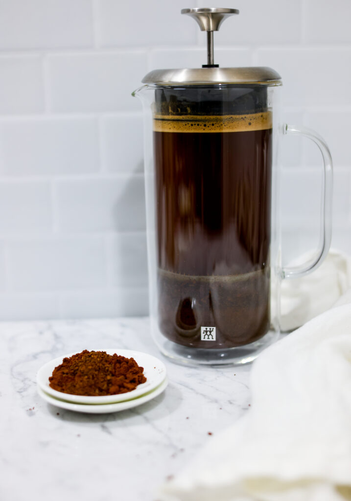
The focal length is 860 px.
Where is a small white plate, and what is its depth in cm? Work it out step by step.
Location: (141, 389)
Endpoints: (38, 385), (165, 373)
Apparent span = sqrt((165 - 38)^2 + (385 - 373)^2) = 128 px
Real span: about 9.1 cm
Distance = focal length * real span / apparent span = 860 * 9.1 / 128 = 61.1 cm
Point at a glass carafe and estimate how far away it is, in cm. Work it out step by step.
Location: (217, 207)
Endpoints: (214, 9), (220, 362)
Apparent span = sqrt((220 - 214)^2 + (362 - 9)^2) = 353 px
Real span: about 26.4 cm
Distance = focal length * real span / apparent span = 860 * 26.4 / 353 = 64.3 cm
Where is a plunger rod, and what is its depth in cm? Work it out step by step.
Location: (210, 48)
Endpoints: (209, 32), (210, 64)
Apparent span = sqrt((210 - 209)^2 + (64 - 32)^2) = 32 px
Real span: about 2.4 cm
Distance = focal length * real span / apparent span = 860 * 2.4 / 32 = 64.5 cm
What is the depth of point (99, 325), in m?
0.78
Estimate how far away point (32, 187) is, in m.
0.75
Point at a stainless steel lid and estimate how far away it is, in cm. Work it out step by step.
Location: (212, 69)
Endpoints: (148, 73), (279, 75)
Apparent span = sqrt((279 - 148)^2 + (75 - 73)^2) = 131 px
Real span: about 9.3 cm
Distance = focal length * real span / apparent span = 860 * 9.3 / 131 = 61.1 cm
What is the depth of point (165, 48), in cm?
72.7
